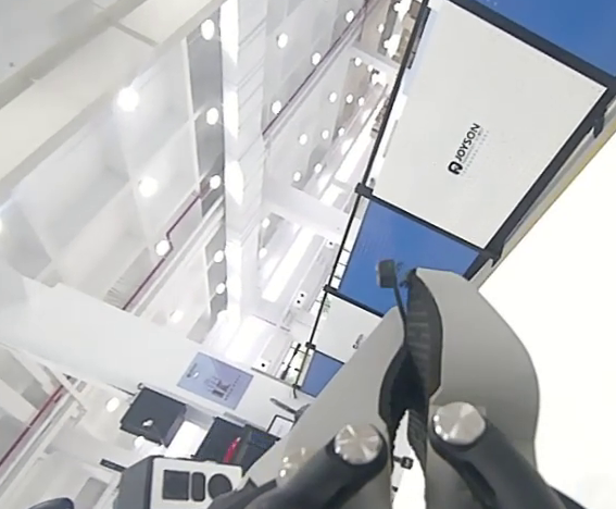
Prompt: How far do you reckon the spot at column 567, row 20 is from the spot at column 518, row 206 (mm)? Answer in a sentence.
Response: distance from the spot at column 567, row 20 to the spot at column 518, row 206 is roughly 1028 millimeters

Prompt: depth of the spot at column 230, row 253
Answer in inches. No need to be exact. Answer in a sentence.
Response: The estimated depth of the spot at column 230, row 253 from the camera is 293 inches.

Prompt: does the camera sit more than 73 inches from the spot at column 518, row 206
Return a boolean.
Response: true

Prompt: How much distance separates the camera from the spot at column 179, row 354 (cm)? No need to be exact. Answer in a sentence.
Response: The z-distance from the camera to the spot at column 179, row 354 is 519 centimeters.

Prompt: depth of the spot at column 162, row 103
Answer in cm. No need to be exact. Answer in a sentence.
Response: The spot at column 162, row 103 lies at roughly 615 centimeters from the camera.

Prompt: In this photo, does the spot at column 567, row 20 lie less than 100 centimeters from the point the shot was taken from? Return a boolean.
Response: false

